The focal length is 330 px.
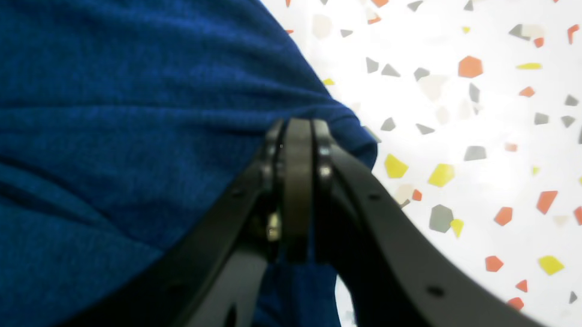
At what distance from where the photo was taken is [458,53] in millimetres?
173

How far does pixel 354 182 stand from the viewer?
8.7 centimetres

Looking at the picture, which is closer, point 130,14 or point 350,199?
point 350,199

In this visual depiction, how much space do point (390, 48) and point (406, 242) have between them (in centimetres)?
13.5

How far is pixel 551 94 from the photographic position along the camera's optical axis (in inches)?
6.71

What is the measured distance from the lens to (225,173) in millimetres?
152

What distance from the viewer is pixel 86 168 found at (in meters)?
0.15

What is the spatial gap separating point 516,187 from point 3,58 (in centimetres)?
25.5

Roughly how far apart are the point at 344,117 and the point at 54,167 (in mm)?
131

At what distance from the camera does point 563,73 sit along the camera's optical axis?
17.1cm

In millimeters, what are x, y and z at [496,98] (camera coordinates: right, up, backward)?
(109, 34, -171)

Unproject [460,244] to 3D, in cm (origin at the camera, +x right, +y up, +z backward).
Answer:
(8.8, -4.2, -16.6)

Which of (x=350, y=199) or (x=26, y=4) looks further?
(x=26, y=4)

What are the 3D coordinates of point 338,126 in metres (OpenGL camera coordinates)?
(0.022, 0.017, -0.150)

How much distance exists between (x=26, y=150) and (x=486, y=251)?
22.5 cm

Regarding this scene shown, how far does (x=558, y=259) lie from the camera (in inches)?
6.46

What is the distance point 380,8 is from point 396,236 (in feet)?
0.48

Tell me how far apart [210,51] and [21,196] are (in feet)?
0.34

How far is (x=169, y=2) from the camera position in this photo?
155 millimetres

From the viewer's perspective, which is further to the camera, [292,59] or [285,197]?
[292,59]

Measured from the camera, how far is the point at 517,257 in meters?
0.17
